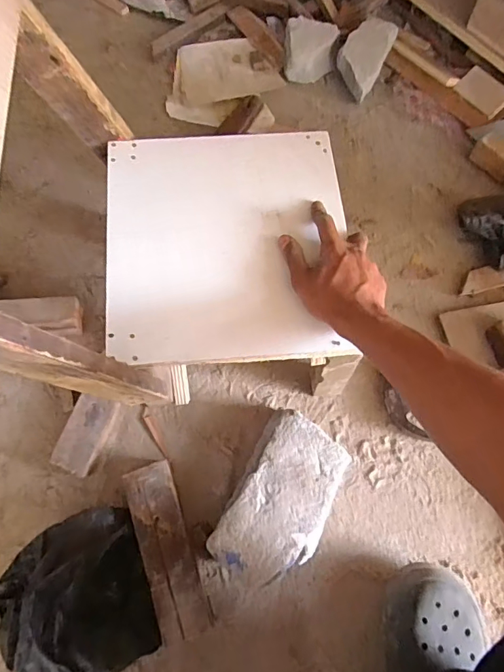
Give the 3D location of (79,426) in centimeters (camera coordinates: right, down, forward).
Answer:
(-23.6, 12.4, 62.6)

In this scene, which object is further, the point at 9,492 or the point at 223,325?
the point at 9,492

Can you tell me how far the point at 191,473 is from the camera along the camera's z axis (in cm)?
64.0

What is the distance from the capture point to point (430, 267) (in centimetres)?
76.8

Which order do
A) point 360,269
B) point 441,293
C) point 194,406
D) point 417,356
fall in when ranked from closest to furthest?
point 417,356 < point 360,269 < point 194,406 < point 441,293

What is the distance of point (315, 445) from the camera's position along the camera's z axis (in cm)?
58.8

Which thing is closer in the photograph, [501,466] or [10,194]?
[501,466]

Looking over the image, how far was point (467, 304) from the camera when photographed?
29.13 inches

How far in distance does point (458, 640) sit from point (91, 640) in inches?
16.65

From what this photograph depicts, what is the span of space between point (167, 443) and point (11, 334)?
366 mm

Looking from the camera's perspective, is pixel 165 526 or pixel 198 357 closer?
pixel 198 357

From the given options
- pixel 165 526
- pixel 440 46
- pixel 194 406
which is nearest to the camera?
pixel 165 526

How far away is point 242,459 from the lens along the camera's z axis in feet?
2.104

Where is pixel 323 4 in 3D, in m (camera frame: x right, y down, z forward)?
(0.145, -0.672, 0.925)

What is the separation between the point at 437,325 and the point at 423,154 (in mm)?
353

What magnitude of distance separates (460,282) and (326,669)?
587 mm

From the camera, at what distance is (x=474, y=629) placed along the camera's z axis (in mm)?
528

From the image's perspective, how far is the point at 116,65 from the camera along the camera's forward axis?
2.975 feet

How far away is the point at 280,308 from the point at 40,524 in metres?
0.428

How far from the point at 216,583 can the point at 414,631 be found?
9.43 inches

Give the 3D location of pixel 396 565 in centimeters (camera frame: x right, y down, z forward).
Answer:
(18.9, 30.0, 59.8)

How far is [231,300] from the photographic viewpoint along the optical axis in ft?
1.654

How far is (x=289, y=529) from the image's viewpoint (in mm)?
551
